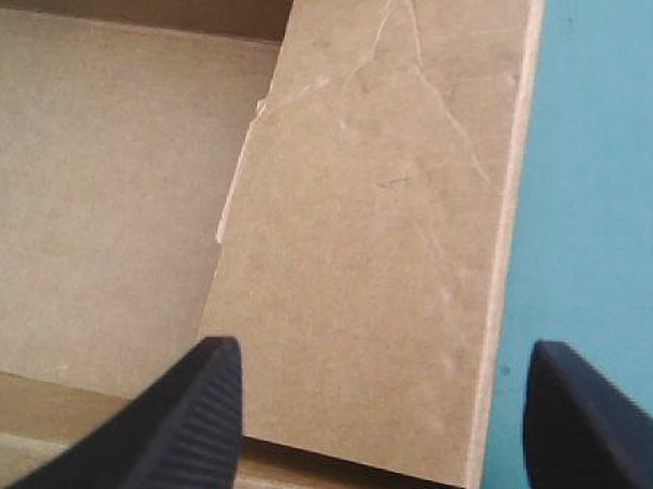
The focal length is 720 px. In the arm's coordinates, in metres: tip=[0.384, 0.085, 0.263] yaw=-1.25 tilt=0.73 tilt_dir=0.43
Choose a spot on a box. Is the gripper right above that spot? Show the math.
Box: pixel (209, 113)
Going straight down, the gripper lands at: (406, 418)
Error right in the image ≈ -0.100 m
Error up in the image ≈ 0.147 m
Image right, in the arm's axes = (cos(yaw), sin(yaw)) = (cos(-1.25), sin(-1.25)) = (0.315, -0.949)
Image up, in the arm's axes = (-sin(yaw), cos(yaw)) = (0.949, 0.315)
Move = error right × image right + error up × image up = -0.100 × (0.315, -0.949) + 0.147 × (0.949, 0.315) = (0.108, 0.141) m
Goal = tip + move = (0.384, 0.085) + (0.108, 0.141) = (0.492, 0.226) m
Length of the move = √(0.108² + 0.141²) = 0.178 m
Lined up (within 0.02 m)? 0.178 ≥ 0.02, so no
